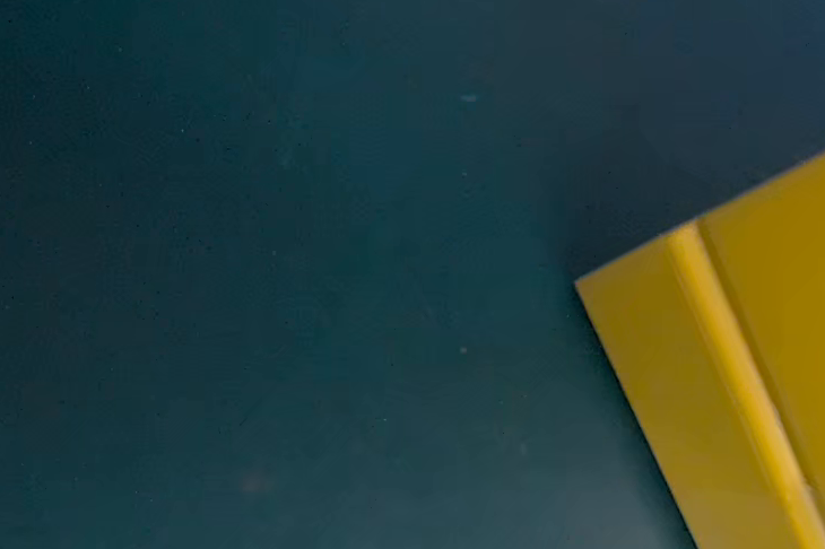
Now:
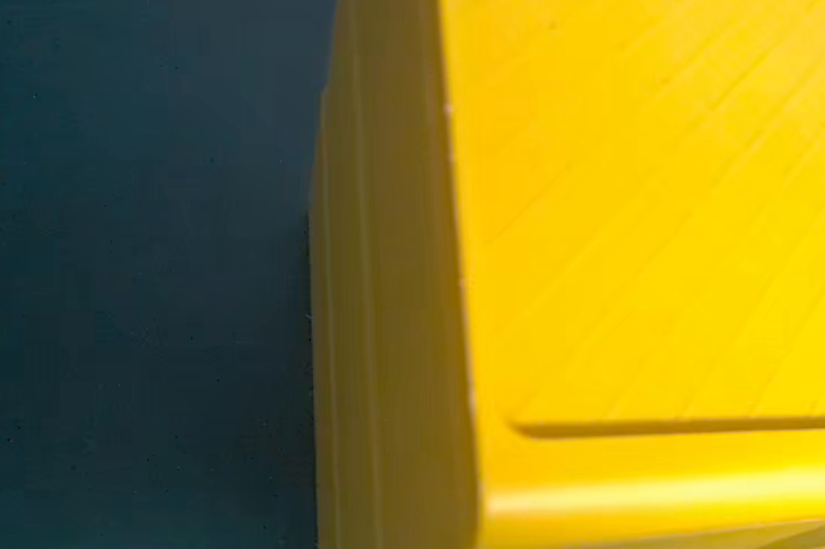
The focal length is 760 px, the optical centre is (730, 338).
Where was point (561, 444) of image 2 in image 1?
moved
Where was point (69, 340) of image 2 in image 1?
[269, 37]
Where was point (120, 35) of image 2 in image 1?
out of view
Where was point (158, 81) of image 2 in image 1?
out of view
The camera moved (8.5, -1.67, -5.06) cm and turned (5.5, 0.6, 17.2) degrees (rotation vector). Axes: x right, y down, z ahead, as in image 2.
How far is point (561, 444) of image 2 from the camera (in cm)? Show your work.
Same point in image 1: it moved, so can't triangulate
Depth by eye ≈ 11.3 cm
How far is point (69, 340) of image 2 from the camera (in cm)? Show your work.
Same point in image 1: (269, 37)
Lens distortion: small, but non-square pixels can throw off triangulation
Depth by eye ≈ 26.2 cm
